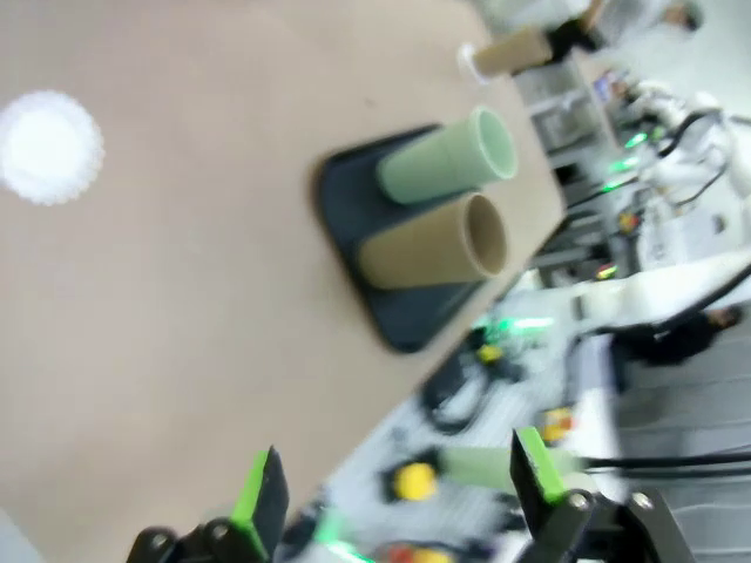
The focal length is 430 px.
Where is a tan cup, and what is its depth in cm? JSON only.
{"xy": [454, 243], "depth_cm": 38.6}
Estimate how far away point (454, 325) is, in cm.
60.6
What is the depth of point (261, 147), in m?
0.427
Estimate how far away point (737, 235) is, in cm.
343.4
